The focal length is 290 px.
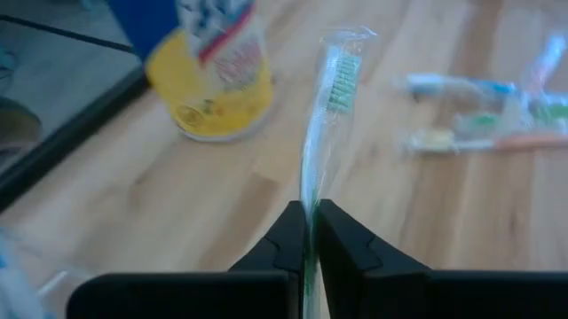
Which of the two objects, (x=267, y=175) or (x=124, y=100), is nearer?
(x=267, y=175)

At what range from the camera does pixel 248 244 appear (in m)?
0.217

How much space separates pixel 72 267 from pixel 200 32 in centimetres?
20.4

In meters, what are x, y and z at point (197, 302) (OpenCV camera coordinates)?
(-0.011, 0.017, 0.035)

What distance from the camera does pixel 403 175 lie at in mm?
238

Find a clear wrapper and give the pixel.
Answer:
(324,116)

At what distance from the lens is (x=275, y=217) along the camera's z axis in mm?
228

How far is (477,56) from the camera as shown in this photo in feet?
1.052

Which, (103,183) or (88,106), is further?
(88,106)

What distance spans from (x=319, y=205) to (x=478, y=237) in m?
0.162

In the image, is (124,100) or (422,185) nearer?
(422,185)

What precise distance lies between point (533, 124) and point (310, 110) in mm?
201

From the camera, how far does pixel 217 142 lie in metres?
0.284

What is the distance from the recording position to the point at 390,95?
298 mm

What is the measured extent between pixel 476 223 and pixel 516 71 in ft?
0.648

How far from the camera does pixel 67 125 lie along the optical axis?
1.005 feet

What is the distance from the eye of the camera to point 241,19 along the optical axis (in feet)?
0.685

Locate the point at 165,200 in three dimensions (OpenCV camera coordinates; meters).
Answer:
(-0.105, 0.034, 0.250)
